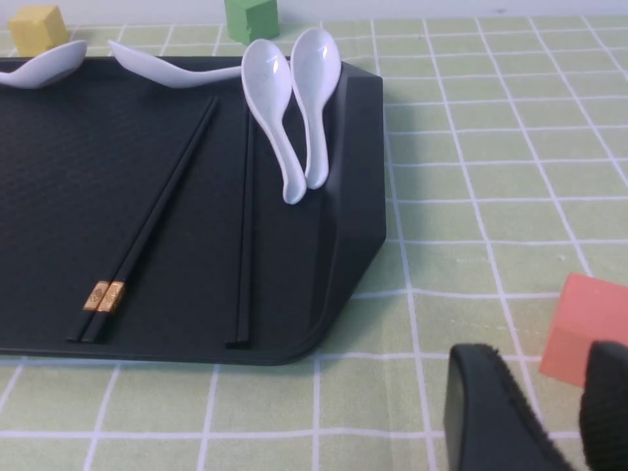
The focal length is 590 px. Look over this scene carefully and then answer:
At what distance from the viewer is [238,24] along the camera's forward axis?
0.56m

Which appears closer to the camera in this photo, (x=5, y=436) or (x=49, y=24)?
(x=5, y=436)

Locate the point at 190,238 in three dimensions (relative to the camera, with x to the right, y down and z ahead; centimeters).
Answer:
(-7.5, 0.2, 35.7)

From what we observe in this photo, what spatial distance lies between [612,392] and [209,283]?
0.25 m

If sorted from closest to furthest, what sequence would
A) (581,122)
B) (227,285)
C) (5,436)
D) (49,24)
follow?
(5,436)
(227,285)
(581,122)
(49,24)

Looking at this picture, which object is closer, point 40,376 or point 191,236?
point 40,376

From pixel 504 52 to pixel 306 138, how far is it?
23.6 cm

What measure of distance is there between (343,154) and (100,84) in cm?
24.7

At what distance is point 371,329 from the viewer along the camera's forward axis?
0.31m

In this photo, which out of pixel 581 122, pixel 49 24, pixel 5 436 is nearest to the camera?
pixel 5 436

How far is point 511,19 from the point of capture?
0.59m

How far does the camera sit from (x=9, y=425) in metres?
0.27

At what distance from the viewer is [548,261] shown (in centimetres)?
35.1

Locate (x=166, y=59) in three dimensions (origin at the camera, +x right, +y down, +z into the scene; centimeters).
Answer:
(-13.0, -15.5, 51.9)

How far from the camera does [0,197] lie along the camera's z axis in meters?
0.39

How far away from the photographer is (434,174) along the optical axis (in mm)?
413

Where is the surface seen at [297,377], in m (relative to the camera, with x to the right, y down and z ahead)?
(-0.008, 0.070, 0.291)

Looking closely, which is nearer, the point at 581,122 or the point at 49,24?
the point at 581,122

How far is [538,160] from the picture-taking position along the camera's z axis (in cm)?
42.2

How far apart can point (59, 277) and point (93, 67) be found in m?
0.25

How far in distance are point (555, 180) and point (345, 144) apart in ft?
0.47

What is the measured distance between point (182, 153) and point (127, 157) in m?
0.04

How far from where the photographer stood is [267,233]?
362mm
